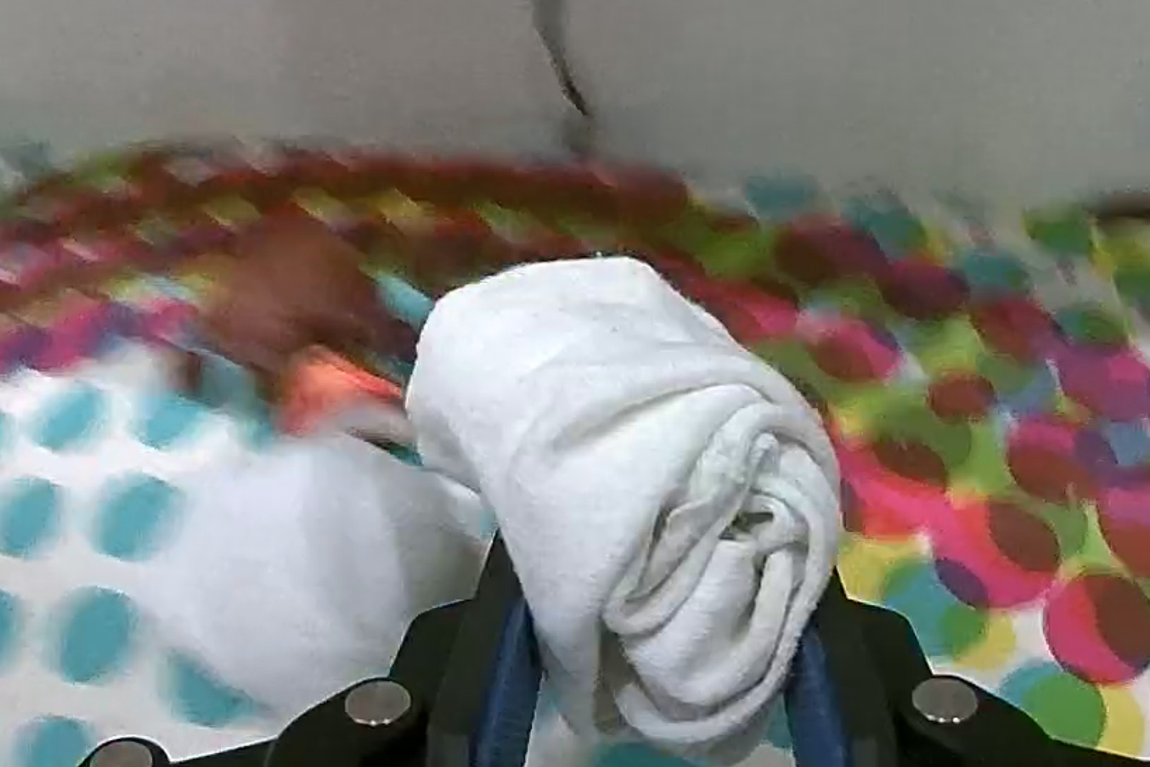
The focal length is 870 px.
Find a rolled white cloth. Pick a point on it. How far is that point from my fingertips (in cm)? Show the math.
Where the fingertips would meet: at (665, 555), depth ≈ 12.9 cm
Rolled white cloth: at (648, 489), depth ≈ 9.2 cm
Forward = object depth − fingertip depth = 9.2 − 12.9 = -3.7 cm
Right of the fingertips ≈ -0.2 cm
Down from the fingertips ≈ -1.8 cm
Distance = √(forward² + right² + down²) = √((-3.7)² + (-0.2)² + (-1.8)²) = 4.1 cm
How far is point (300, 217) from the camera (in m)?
0.26
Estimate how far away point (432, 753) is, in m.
0.07
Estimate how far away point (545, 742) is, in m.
0.14
